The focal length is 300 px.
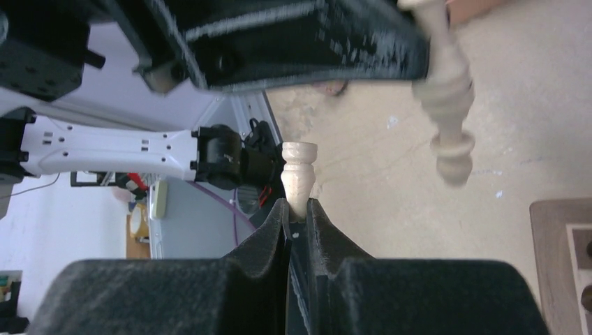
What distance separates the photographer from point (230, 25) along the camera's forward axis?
100 mm

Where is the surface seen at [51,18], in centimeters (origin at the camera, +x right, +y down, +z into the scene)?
(-14.2, -8.7, 17.0)

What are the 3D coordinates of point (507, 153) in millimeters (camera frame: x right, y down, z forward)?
(202, -19, 294)

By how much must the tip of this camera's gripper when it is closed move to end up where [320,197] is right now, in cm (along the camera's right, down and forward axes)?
(3.0, 2.3, 31.1)

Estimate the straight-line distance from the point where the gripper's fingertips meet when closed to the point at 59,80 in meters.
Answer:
0.183

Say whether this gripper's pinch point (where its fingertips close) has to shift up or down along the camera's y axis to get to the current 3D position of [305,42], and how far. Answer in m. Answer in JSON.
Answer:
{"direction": "up", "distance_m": 0.057}

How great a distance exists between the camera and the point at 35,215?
7.827 feet

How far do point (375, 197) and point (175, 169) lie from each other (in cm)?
27.0

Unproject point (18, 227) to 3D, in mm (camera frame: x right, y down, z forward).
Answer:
(-2166, 423, 2293)

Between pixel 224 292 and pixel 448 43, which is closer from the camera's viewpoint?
pixel 224 292

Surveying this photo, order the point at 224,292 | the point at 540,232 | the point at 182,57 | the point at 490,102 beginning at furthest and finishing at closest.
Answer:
the point at 490,102, the point at 540,232, the point at 182,57, the point at 224,292

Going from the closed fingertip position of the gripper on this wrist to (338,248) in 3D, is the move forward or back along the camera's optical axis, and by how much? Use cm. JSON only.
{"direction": "back", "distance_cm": 6.6}

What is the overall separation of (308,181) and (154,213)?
0.799m

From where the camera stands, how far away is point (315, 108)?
49.6cm

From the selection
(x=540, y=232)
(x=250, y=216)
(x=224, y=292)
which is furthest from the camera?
(x=250, y=216)

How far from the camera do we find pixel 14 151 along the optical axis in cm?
34.3

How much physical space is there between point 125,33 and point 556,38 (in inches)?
14.05

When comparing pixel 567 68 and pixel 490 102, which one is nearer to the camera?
pixel 567 68

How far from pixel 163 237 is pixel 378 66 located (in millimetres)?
882

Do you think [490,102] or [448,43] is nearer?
[448,43]

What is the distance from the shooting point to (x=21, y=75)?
18.8 cm

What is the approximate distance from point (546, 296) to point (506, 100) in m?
0.183

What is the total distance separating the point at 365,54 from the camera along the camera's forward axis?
8.9cm

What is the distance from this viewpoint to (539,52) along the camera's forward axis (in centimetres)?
28.9

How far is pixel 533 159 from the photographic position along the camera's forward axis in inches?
11.01

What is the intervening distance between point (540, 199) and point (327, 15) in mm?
286

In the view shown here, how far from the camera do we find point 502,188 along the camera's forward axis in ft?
0.963
